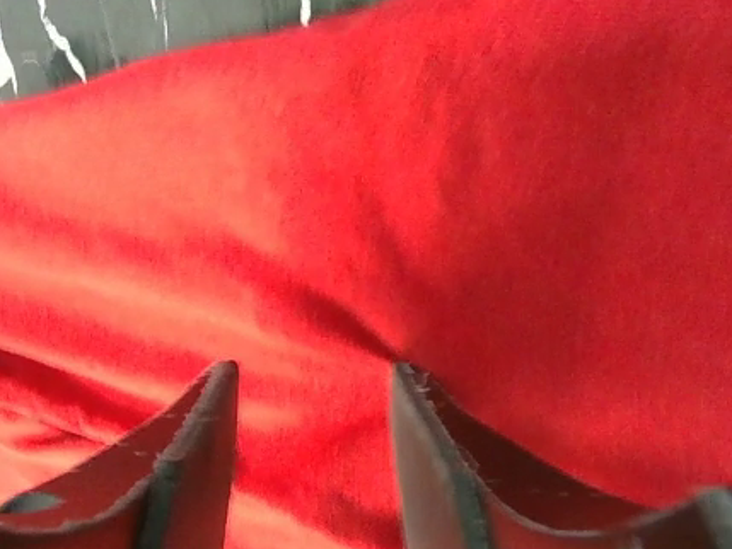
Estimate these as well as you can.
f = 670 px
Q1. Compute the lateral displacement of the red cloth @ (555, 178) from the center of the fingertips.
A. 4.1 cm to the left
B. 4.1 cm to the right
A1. B

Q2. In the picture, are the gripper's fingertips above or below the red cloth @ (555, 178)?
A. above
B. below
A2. B

